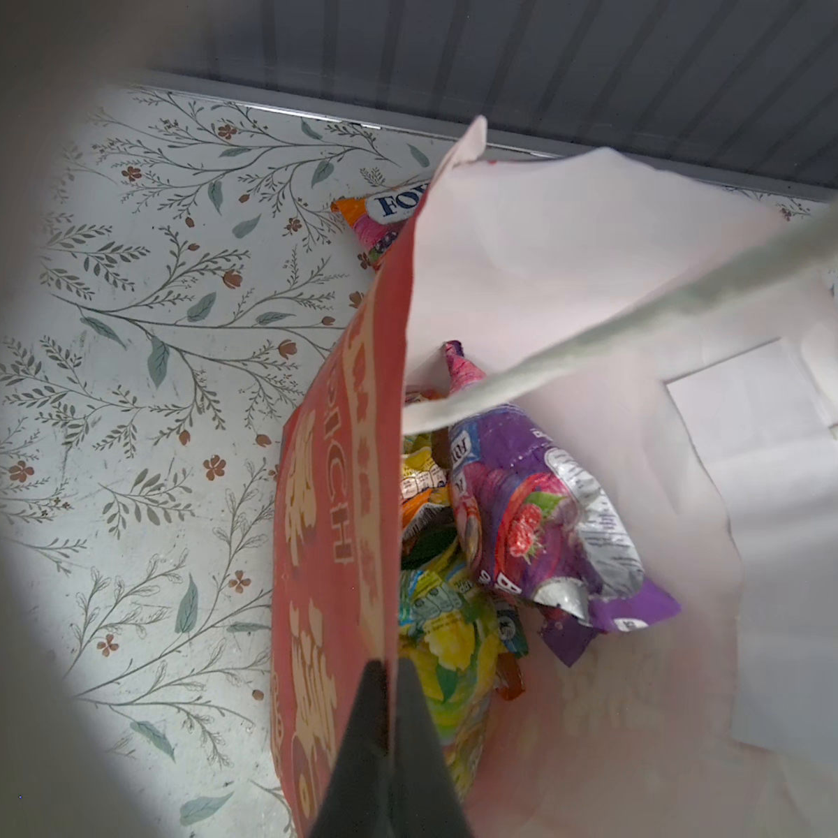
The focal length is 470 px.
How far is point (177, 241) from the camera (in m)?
0.394
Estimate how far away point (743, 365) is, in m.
0.205
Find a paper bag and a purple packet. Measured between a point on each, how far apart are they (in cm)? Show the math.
Paper bag: pixel (742, 720), depth: about 19.0 cm
Purple packet: pixel (547, 542), depth: about 18.5 cm
Offset across the image: about 10.6 cm
Depth offset = 19.0 - 18.5 = 0.5 cm
Distance = sqrt(offset across the image^2 + depth offset^2) = sqrt(10.6^2 + 0.5^2) = 10.6 cm
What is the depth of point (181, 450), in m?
0.347
